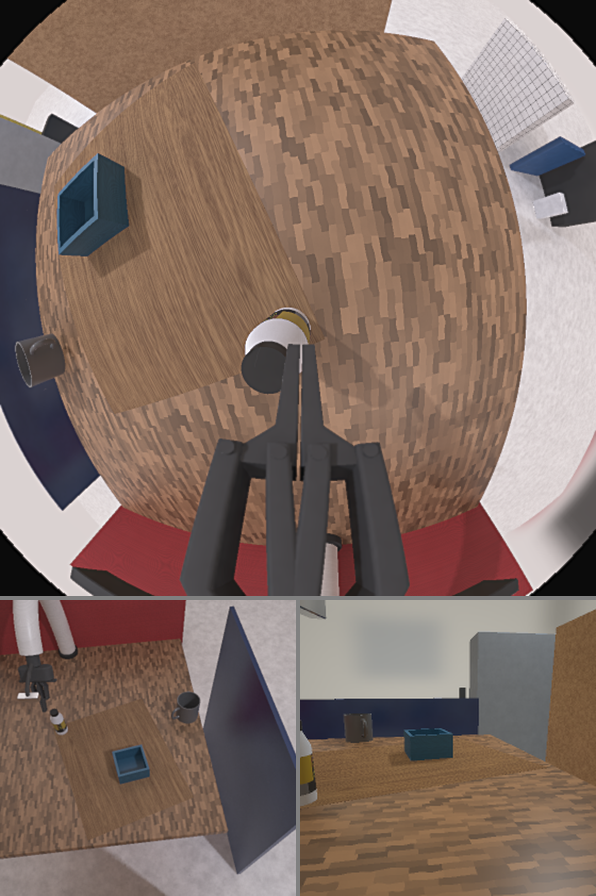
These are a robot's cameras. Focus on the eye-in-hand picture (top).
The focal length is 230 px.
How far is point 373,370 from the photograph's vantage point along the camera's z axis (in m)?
0.243

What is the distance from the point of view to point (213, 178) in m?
0.238

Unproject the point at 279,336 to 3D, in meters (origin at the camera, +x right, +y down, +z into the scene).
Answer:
(-0.012, 0.025, 0.149)

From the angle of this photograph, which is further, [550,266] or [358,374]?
[550,266]

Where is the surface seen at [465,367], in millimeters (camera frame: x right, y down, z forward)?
(210, 88, 234)

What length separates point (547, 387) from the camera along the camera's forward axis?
1.015 m

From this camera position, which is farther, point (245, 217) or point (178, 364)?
point (178, 364)

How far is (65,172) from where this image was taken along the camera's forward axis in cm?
25.6

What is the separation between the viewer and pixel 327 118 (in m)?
0.222

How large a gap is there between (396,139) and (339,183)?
99 mm

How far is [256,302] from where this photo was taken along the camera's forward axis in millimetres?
246

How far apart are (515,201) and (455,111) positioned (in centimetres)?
144.0

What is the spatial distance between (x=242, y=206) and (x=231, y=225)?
0.076ft

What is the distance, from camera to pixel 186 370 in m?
0.260

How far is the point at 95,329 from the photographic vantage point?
27.0cm

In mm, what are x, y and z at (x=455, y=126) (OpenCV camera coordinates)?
(214, -235, 207)

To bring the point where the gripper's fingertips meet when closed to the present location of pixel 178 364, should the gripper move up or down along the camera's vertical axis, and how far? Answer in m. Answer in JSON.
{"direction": "down", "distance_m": 0.055}

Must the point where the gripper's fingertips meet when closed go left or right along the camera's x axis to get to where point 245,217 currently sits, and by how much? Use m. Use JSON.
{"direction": "left", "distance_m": 0.057}

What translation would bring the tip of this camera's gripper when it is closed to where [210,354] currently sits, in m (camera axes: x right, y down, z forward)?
(-0.102, 0.038, 0.151)

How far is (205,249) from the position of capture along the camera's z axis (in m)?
0.245

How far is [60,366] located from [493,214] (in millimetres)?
758

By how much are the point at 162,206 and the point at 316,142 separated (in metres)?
0.202

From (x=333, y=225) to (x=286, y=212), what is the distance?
0.167 ft

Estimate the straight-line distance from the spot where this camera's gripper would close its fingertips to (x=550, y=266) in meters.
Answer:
2.004

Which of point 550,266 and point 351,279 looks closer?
point 351,279
